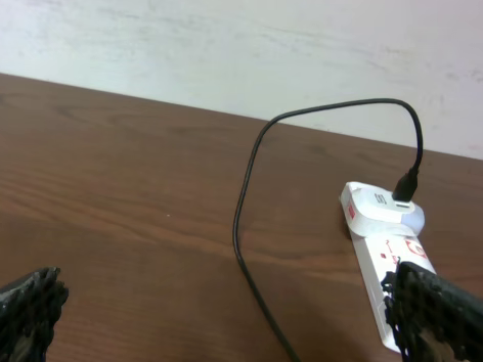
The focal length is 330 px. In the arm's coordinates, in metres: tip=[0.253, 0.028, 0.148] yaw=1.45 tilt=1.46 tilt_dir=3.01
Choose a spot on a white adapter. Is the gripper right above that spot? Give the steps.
White adapter: at (386, 220)
Going straight down, the gripper lands: below the picture
Gap right in the picture ≈ 0.172 m
Gap up in the picture ≈ 0.189 m
Picture right, in the arm's axes = (cos(yaw), sin(yaw)) = (cos(1.45), sin(1.45)) = (0.121, 0.993)
Picture up, in the arm's axes = (-sin(yaw), cos(yaw)) = (-0.993, 0.121)
Move = gap right × picture right + gap up × picture up = 0.172 × (0.121, 0.993) + 0.189 × (-0.993, 0.121) = (-0.167, 0.194) m
Goal = tip + move = (0.253, 0.028) + (-0.167, 0.194) = (0.086, 0.222) m
Length of the move = √((-0.167)² + 0.194²) = 0.256 m
Lined up (within 0.02 m)? 0.256 ≥ 0.02, so no
